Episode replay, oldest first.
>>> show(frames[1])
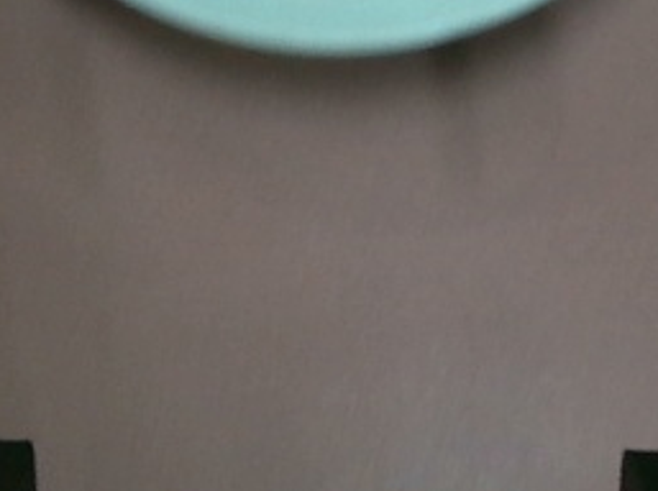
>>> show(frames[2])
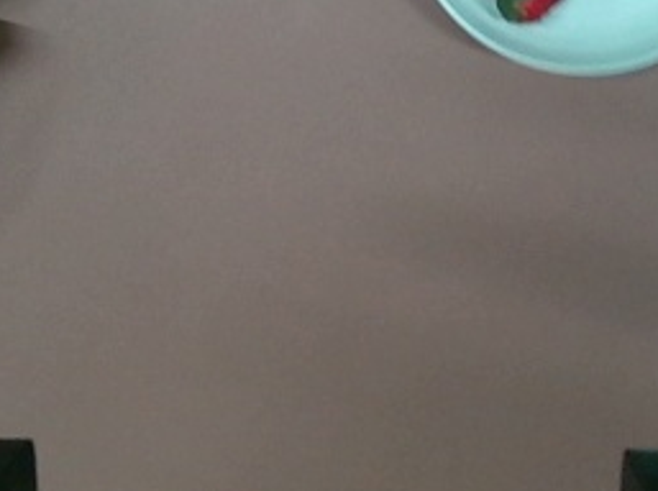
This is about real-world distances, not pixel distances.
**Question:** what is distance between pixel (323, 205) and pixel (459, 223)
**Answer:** 8 centimeters

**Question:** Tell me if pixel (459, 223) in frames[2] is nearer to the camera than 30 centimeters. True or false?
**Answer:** false

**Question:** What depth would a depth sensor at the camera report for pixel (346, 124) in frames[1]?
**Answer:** 25 centimeters

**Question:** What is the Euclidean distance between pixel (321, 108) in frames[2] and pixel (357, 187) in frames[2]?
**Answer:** 5 centimeters

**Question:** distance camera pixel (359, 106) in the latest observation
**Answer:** 56 centimeters

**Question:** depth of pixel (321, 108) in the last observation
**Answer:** 56 centimeters

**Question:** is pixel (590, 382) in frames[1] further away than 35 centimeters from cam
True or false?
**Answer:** false

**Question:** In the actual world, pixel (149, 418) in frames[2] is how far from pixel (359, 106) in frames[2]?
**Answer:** 23 centimeters

